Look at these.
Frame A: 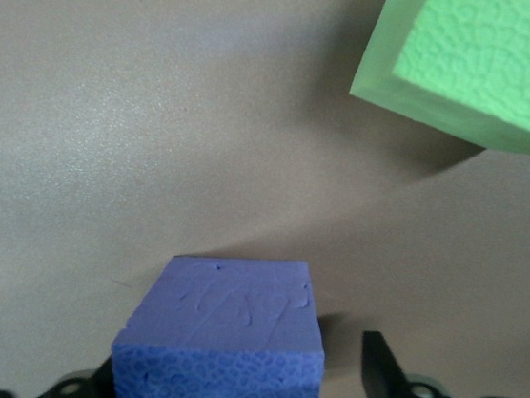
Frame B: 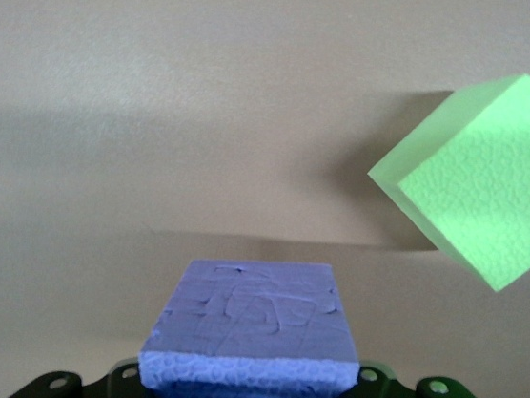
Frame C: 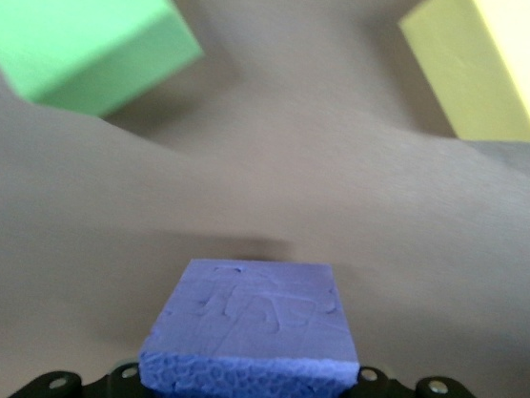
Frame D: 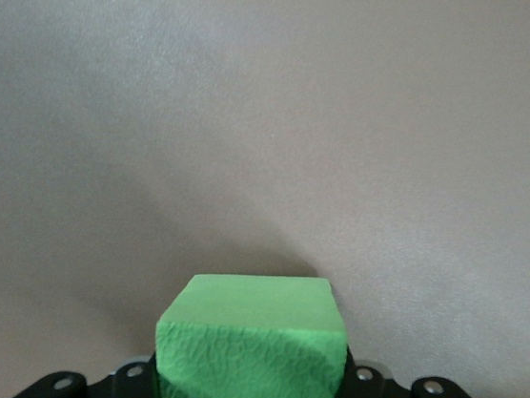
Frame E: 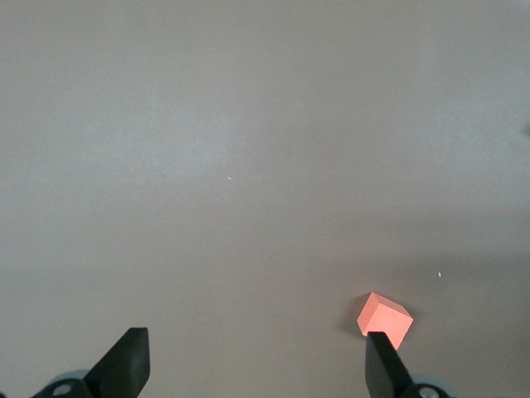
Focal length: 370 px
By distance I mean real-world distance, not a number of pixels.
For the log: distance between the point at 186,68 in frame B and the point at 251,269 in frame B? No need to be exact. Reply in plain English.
Measured point to point, the point at 186,68 in frame B and the point at 251,269 in frame B are 11cm apart.

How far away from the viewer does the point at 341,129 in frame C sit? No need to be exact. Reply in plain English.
From the look of it, the point at 341,129 in frame C is 18cm from the camera.

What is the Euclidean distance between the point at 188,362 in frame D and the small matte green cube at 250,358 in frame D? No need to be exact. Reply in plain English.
In the real scene, the point at 188,362 in frame D and the small matte green cube at 250,358 in frame D are separated by 2cm, point to point.

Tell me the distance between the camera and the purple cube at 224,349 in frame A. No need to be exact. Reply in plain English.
The distance between the lens and the purple cube at 224,349 in frame A is 10cm.

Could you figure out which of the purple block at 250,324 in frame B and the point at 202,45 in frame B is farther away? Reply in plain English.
Looking at the purple block at 250,324 in frame B and the point at 202,45 in frame B, the one further back is the point at 202,45 in frame B.

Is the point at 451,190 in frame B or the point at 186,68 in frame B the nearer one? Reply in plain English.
Of the point at 451,190 in frame B and the point at 186,68 in frame B, the shallower in depth is the point at 451,190 in frame B.

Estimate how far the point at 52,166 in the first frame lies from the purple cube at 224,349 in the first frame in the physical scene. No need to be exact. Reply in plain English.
The point at 52,166 in the first frame lies at a distance from the purple cube at 224,349 in the first frame of about 11cm.

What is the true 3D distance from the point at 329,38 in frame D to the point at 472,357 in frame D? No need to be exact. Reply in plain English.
distance from the point at 329,38 in frame D to the point at 472,357 in frame D is roughly 16cm

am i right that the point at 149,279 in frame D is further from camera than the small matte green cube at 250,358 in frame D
Yes.

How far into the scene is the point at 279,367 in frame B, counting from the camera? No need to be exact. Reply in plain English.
Seen from the camera, the point at 279,367 in frame B lies at a depth of 10cm.

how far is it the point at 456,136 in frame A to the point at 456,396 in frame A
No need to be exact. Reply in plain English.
The vector from the point at 456,136 in frame A to the point at 456,396 in frame A has a length of 12cm.

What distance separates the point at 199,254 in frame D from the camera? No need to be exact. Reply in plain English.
The distance from the camera to the point at 199,254 in frame D comes out to 17cm.

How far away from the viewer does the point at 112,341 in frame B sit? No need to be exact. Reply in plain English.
From the lens, the point at 112,341 in frame B is about 23cm away.

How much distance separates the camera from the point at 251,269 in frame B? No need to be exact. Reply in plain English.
The point at 251,269 in frame B lies at roughly 15cm from the camera.

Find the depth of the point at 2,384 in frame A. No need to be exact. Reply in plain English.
The point at 2,384 in frame A is at a depth of 18cm.

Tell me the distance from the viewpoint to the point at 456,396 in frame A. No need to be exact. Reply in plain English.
The image puts the point at 456,396 in frame A at a depth of 17cm.

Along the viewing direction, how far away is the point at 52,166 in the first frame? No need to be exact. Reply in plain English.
The image puts the point at 52,166 in the first frame at a depth of 15cm.

